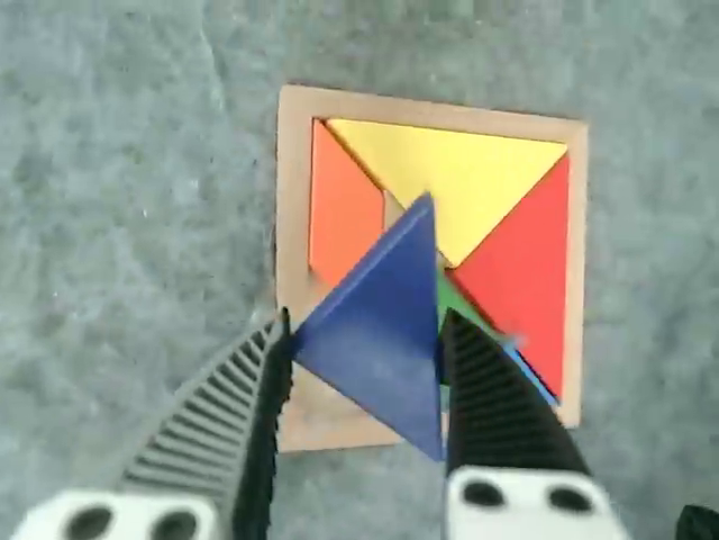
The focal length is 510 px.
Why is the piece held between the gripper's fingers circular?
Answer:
The piece held between the gripper's fingers is not circular; it is triangular.
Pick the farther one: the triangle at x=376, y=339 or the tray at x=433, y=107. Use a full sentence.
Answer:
Depth comparison of the triangle at x=376, y=339 and the tray at x=433, y=107: the farther is the tray.
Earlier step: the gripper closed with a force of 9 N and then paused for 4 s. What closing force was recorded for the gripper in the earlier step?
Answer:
The recorded closing force was 9 N.
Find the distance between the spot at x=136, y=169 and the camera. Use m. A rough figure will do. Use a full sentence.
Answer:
In this image, the depth of the spot at x=136, y=169 is roughly 0.16 meters.
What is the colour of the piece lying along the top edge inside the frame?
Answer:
The piece along the top edge inside the frame is yellow.
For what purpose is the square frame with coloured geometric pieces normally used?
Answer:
Solving a shape puzzle
